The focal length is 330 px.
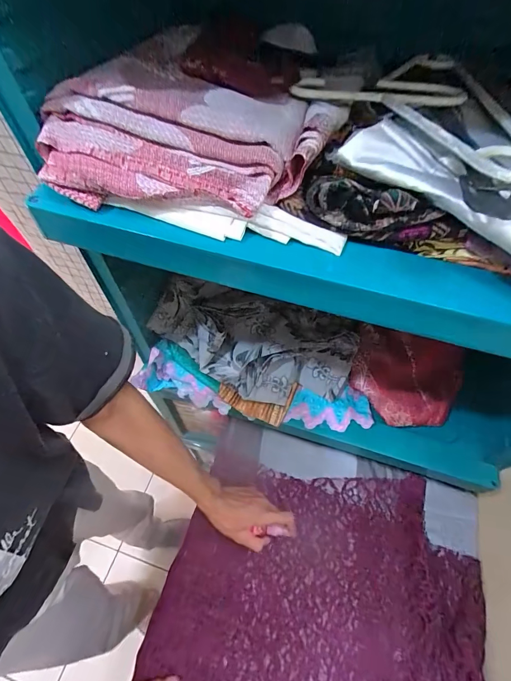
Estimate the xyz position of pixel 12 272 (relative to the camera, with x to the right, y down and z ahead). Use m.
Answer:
(-0.169, -0.048, 0.233)

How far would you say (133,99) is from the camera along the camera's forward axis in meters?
0.301

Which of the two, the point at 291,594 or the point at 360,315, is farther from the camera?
the point at 291,594

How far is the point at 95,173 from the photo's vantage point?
30.5cm

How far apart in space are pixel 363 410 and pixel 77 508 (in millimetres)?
516

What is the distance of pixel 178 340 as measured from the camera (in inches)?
26.43

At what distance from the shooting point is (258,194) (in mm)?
294

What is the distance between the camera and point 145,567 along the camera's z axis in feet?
3.985

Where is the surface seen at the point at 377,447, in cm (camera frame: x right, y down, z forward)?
(22.4, 19.6, 61.6)

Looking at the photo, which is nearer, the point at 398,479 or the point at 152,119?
the point at 152,119

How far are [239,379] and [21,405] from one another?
378 millimetres

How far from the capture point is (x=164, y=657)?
20.38 inches

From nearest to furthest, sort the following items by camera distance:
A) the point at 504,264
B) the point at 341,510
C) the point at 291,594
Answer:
1. the point at 504,264
2. the point at 291,594
3. the point at 341,510

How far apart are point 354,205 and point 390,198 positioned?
0.029m

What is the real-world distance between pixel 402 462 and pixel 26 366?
1.980ft

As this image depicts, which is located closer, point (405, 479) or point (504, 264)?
point (504, 264)

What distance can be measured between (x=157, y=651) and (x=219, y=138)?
71.3 centimetres

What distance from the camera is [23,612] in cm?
45.6

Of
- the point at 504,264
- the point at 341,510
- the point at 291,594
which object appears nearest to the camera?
the point at 504,264

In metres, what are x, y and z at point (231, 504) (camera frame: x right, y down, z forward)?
(-0.039, 0.268, 0.548)

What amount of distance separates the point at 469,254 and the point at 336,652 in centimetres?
61.7

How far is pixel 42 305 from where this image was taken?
10.28 inches

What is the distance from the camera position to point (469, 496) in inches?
24.82
